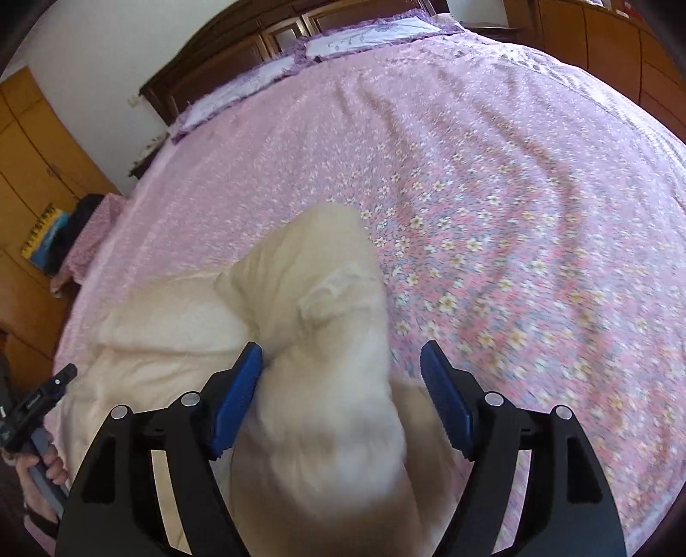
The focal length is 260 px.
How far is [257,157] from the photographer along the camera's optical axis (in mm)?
394

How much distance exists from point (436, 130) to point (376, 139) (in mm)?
75

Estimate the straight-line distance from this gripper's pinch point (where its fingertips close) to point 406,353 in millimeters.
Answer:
39

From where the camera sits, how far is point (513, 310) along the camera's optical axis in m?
0.129

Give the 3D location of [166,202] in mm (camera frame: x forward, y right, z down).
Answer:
(495, -396, -180)

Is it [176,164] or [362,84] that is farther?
[176,164]

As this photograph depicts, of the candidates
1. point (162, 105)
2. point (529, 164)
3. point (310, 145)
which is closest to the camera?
point (529, 164)

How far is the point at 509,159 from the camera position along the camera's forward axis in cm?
19.5

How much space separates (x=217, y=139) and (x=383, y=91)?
0.479 m

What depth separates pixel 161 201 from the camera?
0.529 metres

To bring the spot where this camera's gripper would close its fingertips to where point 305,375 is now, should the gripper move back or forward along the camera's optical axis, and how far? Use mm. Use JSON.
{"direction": "back", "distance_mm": 33}

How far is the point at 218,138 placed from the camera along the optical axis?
61.4 centimetres

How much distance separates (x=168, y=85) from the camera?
111.0 centimetres

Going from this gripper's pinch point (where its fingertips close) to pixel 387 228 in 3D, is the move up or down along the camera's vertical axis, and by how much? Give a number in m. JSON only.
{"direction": "up", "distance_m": 0.078}

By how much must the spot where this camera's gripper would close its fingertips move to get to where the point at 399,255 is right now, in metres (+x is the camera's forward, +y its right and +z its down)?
(0.056, 0.041, -0.055)

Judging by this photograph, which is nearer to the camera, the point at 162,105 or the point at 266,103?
the point at 266,103

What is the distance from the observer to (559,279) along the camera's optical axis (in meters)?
0.124

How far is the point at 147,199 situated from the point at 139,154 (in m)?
1.228

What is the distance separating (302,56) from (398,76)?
2.676ft

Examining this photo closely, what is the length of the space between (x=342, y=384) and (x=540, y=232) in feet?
0.546

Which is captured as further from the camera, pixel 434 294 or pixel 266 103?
pixel 266 103

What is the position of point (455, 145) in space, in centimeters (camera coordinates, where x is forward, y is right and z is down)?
(23.3, 12.0, -14.1)

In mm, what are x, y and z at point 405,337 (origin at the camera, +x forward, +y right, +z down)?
(149, 38, 33)

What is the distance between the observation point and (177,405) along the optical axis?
0.067 m

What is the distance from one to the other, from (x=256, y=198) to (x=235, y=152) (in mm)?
247

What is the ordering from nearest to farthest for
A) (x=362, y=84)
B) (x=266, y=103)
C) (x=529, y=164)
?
(x=529, y=164), (x=362, y=84), (x=266, y=103)

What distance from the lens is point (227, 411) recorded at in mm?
74
